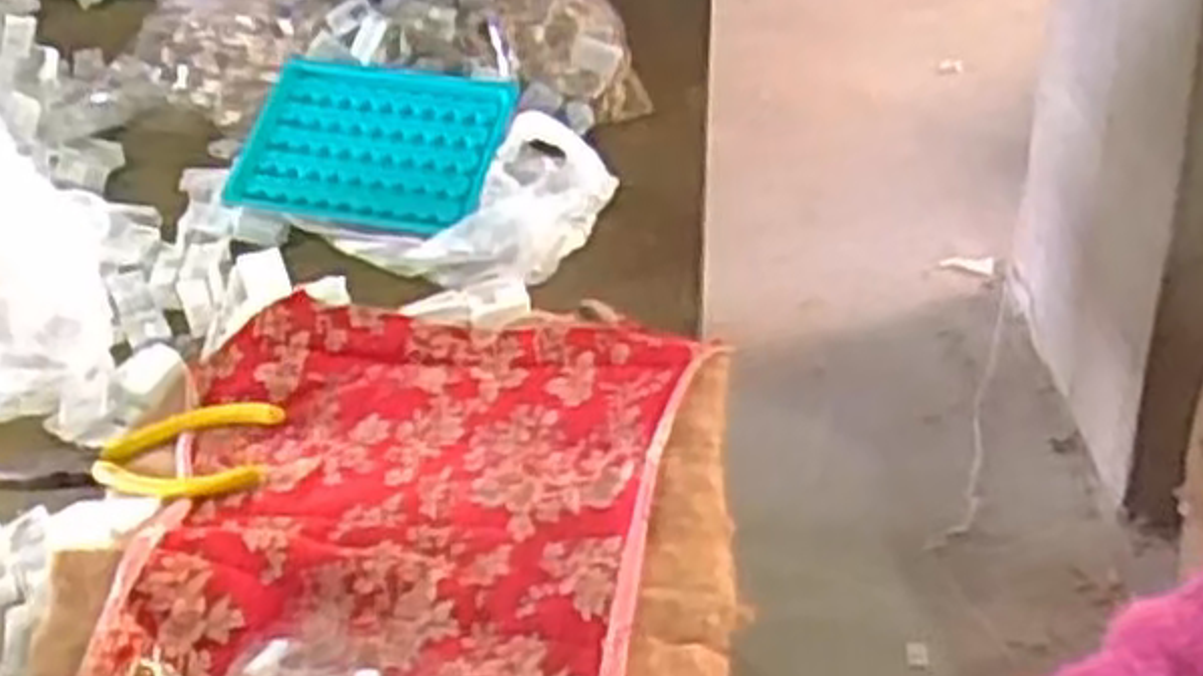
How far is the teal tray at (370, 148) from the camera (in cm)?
70.6
